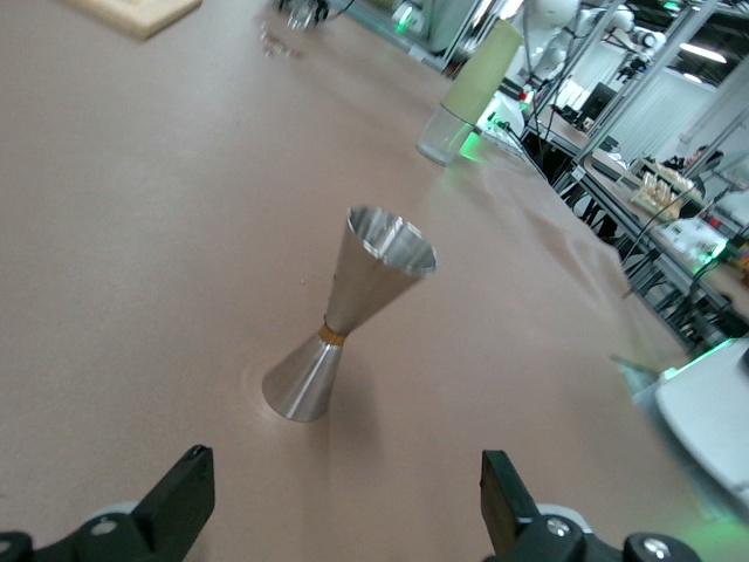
To center the steel jigger at <348, 313> on the gripper's axis, what sideways and vertical motion is required? Move 0.5 cm left and 4.4 cm up.
How far must the end effector move forward until its tips are level with the steel jigger at <348, 313>? Roughly 6.3 cm ahead of the tips.
